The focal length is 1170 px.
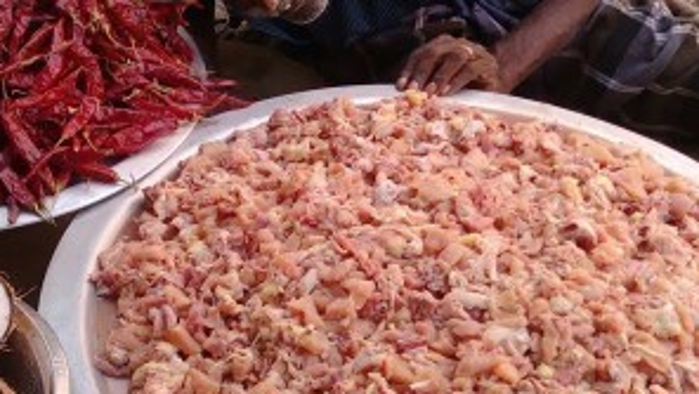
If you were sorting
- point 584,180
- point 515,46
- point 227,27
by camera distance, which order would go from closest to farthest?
point 584,180 < point 515,46 < point 227,27

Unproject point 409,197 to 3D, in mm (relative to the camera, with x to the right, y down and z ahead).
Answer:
(121, 0, 2434)

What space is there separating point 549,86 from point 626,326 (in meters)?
1.33

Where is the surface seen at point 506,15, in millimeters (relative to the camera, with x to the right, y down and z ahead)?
(409, -479, 3154)

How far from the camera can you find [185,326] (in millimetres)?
2191

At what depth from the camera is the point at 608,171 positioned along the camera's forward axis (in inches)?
102

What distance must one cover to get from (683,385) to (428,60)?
43.7 inches

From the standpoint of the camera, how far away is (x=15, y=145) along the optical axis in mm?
2496

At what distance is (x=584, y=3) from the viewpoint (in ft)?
10.2

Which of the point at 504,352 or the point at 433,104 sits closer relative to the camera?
the point at 504,352

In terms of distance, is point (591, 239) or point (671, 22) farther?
point (671, 22)

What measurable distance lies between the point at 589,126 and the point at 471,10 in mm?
511

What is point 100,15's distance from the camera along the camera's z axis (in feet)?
9.08

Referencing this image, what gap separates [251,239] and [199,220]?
0.16 meters

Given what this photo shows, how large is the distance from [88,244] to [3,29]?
57 centimetres

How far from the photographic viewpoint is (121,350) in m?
2.21

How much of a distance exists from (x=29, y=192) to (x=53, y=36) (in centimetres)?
42

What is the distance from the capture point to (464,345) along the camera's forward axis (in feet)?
6.72

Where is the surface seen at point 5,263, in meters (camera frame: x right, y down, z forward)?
(-0.86, 0.17, 2.85)

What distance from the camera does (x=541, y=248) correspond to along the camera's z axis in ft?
7.57

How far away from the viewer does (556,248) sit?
2.29m

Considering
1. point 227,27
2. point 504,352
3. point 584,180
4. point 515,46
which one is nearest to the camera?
point 504,352

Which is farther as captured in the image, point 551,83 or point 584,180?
point 551,83
